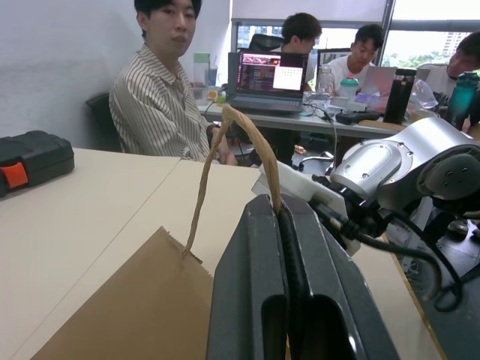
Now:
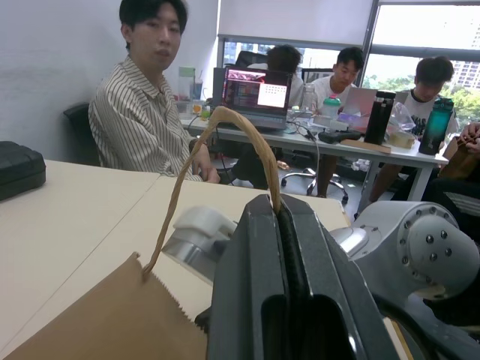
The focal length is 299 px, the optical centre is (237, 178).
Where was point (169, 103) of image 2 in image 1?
[186, 89]
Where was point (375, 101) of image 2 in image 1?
[394, 79]
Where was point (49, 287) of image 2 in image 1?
[86, 261]
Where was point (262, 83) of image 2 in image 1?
[277, 66]
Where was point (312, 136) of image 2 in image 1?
[329, 118]
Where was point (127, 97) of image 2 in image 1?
[146, 84]
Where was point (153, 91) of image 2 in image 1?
[170, 78]
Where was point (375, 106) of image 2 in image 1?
[394, 84]
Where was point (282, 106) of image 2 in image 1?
[298, 88]
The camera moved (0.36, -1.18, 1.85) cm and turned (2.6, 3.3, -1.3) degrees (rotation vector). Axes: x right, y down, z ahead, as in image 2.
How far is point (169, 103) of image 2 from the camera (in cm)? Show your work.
Match in image 1: (186, 89)
Lens distortion: small
Without the rotation = (186, 89) rotated by (-2.6, -3.3, 1.3) degrees = (171, 101)
Shift in x = 171 − 169 = 2 px, too small to triangulate
Depth ≈ 114.5 cm
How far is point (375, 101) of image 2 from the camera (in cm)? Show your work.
Match in image 1: (394, 79)
Lens distortion: small
Without the rotation = (394, 79) rotated by (-2.6, -3.3, 1.3) degrees = (373, 100)
Shift in x = 373 − 375 = -2 px, too small to triangulate
Depth ≈ 118.6 cm
